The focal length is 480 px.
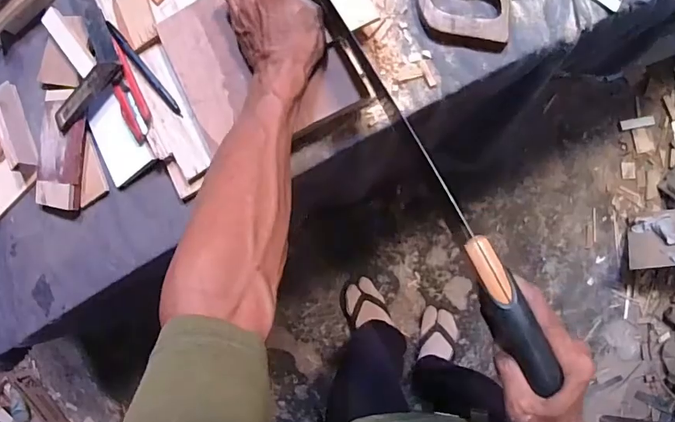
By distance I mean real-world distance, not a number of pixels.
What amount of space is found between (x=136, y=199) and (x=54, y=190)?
0.372 ft

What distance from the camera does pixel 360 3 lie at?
0.441 meters

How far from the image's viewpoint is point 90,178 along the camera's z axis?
0.516m

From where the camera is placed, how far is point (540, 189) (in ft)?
3.955

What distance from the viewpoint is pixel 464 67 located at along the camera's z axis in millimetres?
478

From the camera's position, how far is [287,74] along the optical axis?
391 millimetres

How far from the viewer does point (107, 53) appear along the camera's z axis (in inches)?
18.33

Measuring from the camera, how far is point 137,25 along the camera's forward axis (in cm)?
47.7

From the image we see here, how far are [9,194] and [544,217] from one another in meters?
1.209

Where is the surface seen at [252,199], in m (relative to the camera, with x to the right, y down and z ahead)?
(-0.057, -0.008, 0.313)

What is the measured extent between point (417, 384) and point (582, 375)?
38.34 inches

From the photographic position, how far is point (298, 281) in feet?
4.353

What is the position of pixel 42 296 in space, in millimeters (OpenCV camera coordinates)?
(-389, 111, 534)

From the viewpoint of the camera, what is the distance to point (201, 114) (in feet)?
1.512

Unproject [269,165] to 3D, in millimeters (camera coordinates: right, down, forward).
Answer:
(-49, -33, 338)
